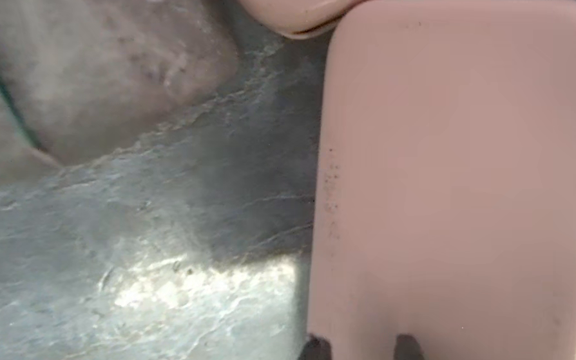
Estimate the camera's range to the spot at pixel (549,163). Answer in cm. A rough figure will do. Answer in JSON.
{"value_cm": 7}

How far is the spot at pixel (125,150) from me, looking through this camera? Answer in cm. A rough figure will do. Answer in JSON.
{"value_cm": 14}

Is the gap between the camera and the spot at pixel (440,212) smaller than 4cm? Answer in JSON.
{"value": false}

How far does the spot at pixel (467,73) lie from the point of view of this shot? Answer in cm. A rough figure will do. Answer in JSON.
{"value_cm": 8}

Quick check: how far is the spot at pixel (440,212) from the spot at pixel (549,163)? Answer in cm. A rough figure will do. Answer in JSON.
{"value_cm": 2}

